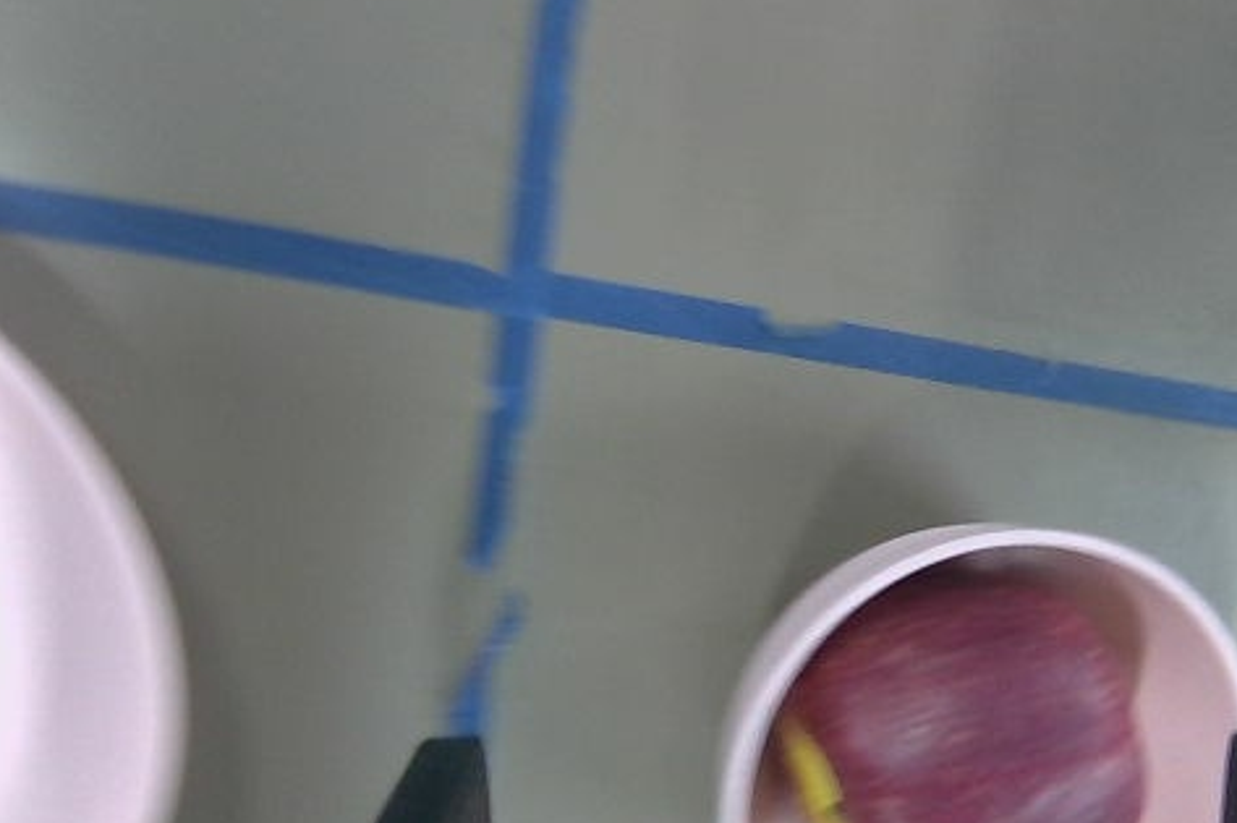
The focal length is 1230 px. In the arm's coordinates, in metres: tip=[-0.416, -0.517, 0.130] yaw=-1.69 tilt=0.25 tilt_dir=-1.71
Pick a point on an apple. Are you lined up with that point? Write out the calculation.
Apple: pixel (961, 756)
Spot straight below the gripper: (689, 530)
Offset right in the image ≈ 0.043 m
Offset up in the image ≈ -0.035 m
Image right, in the arm's axes = (cos(yaw), sin(yaw)) = (cos(-1.69), sin(-1.69)) = (-0.119, -0.993)
Image up, in the arm's axes = (-sin(yaw), cos(yaw)) = (0.993, -0.119)
Move = offset right * image right + offset up * image up = 0.043 * (-0.119, -0.993) + (-0.035) * (0.993, -0.119) = (-0.040, -0.039) m
New position = tip + move = (-0.416, -0.517) + (-0.040, -0.039) = (-0.456, -0.556) m
Length of the move = sqrt((-0.040)^2 + (-0.039)^2) = 0.056 m
Lined up (within 0.02 m)? 0.056 >= 0.02, so no
